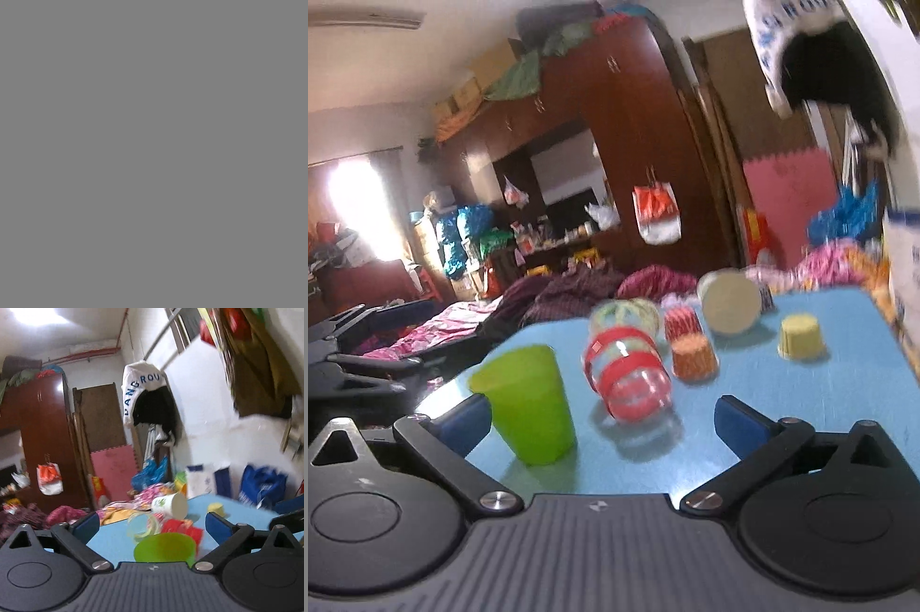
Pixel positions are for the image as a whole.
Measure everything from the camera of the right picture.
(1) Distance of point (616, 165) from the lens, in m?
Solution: 2.623
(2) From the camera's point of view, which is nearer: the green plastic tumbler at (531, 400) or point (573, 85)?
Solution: green plastic tumbler at (531, 400)
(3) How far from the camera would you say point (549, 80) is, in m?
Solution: 2.563
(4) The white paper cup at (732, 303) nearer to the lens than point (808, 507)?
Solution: no
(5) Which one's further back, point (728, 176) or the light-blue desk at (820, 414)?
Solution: point (728, 176)
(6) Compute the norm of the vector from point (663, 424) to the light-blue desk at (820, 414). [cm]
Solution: 12.8
